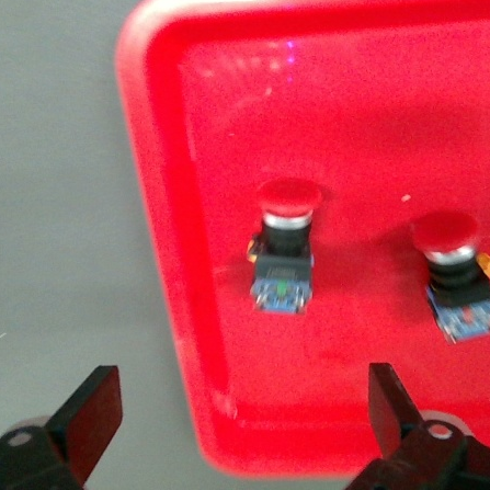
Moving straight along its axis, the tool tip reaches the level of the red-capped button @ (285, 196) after 3.2 inches.
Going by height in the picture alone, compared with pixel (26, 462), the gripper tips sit higher.
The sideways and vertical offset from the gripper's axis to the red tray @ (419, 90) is 3.5 inches to the right and 5.2 inches up.
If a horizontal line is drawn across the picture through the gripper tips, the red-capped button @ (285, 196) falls above it.
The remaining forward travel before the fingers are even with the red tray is 2.9 inches.
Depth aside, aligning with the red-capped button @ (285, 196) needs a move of 0.7 inches to the right and 3.0 inches up.
